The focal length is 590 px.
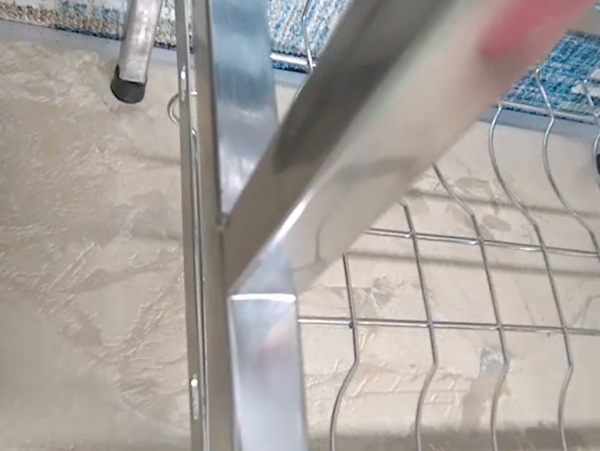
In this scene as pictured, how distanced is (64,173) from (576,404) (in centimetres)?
27.6

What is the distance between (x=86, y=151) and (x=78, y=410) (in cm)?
10.9

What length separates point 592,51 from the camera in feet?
1.33

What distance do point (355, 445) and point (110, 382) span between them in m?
0.11

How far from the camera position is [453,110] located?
5.7cm

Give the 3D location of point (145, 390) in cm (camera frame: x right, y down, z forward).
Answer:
(-6.2, 6.1, 22.2)

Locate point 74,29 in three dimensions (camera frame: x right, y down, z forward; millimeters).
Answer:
(-112, -88, 292)

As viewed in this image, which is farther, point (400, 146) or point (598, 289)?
point (598, 289)

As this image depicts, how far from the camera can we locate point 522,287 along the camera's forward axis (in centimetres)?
33.5

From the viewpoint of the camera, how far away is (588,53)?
40.7 cm

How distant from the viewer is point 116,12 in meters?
0.30

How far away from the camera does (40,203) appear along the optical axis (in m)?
0.24

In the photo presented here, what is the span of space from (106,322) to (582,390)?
0.25 meters

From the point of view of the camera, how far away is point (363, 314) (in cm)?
28.2

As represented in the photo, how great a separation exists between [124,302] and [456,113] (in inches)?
7.93

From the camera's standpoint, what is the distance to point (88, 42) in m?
0.29

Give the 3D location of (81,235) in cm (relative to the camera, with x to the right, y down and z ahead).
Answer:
(-9.3, 0.4, 24.0)

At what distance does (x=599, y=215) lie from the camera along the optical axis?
1.284 ft

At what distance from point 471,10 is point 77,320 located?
0.21 metres

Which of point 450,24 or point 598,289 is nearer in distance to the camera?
point 450,24
